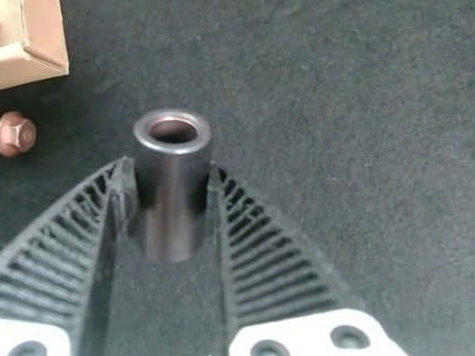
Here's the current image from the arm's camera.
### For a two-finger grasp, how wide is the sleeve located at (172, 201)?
around 1.8 cm

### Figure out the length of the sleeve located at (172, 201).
around 4.1 cm

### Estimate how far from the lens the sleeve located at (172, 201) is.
around 12.6 cm

